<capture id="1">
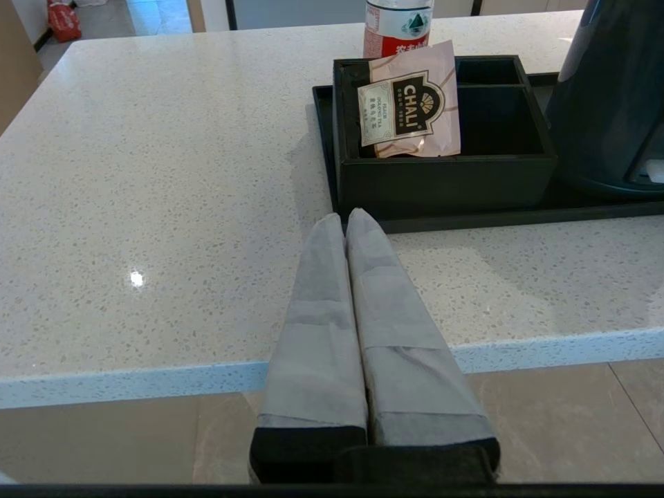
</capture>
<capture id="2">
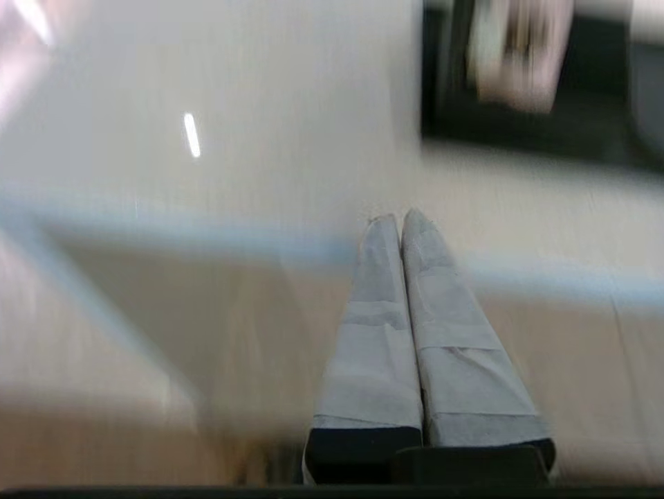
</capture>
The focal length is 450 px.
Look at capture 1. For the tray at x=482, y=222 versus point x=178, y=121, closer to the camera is the tray at x=482, y=222.
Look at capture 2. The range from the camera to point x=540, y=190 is 39.4 centimetres.
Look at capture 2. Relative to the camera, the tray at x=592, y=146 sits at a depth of 40.3 centimetres.
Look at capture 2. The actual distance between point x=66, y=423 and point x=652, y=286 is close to 117.9 centimetres.
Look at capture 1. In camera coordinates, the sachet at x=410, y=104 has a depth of 36.3 centimetres.
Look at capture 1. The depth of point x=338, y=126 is 36.6 centimetres.
